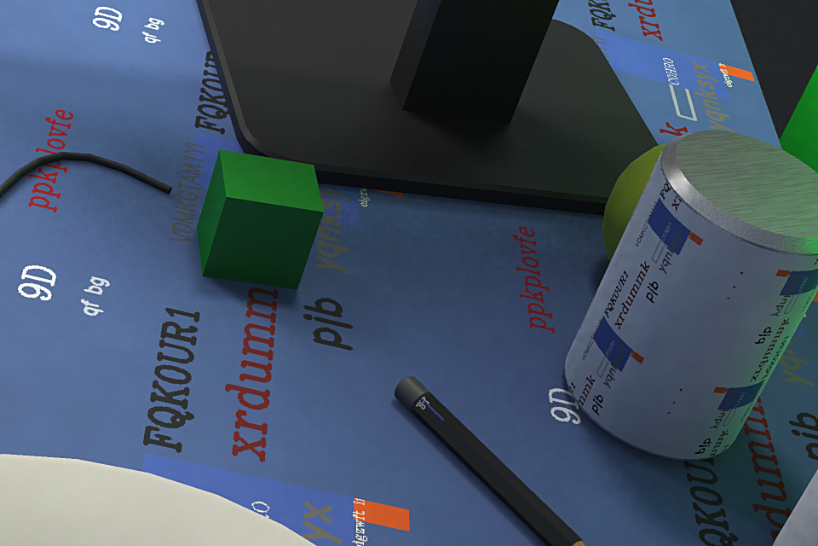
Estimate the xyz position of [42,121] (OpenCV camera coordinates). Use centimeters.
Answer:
(-15.3, -6.3, 73.2)

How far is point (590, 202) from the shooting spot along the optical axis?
80.1cm

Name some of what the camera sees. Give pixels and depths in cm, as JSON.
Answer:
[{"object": "block", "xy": [259, 220], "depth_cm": 66.9}]

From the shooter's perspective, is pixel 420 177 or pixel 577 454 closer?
pixel 577 454

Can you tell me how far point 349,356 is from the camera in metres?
0.670

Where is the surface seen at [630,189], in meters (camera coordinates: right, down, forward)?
(0.093, -0.035, 0.733)

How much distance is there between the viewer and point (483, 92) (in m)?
0.816

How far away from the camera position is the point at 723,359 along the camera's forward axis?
0.645m

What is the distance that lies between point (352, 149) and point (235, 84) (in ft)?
0.203

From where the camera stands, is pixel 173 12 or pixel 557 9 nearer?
pixel 173 12

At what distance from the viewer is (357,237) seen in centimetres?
73.5

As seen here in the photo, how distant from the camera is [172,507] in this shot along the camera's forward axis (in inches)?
21.70

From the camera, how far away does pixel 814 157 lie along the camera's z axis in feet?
5.822

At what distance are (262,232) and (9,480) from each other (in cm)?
16.9

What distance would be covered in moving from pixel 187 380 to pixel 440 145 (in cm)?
21.4

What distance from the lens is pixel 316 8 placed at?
0.865 m

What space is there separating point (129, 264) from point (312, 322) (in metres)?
0.074

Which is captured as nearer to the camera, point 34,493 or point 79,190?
point 34,493
